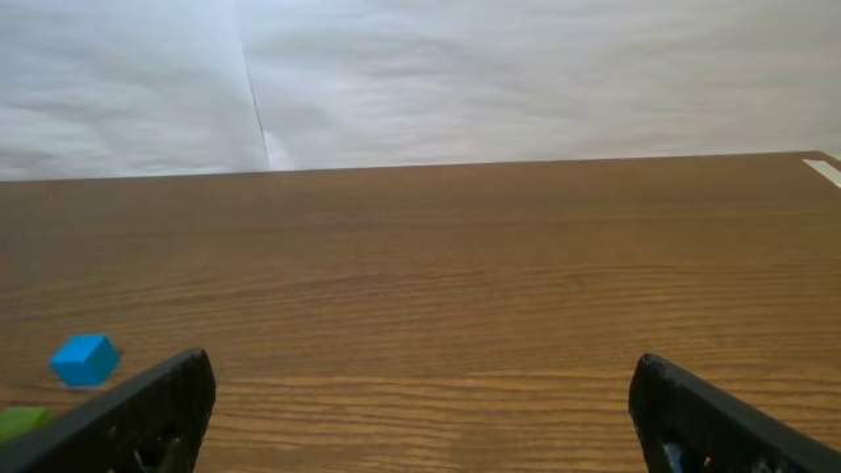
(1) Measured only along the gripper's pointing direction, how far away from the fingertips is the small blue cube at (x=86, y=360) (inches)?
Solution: ~6.0 in
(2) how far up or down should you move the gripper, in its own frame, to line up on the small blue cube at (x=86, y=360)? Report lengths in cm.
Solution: down: 14.7 cm
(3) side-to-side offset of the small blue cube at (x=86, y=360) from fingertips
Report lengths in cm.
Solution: left: 24.2 cm
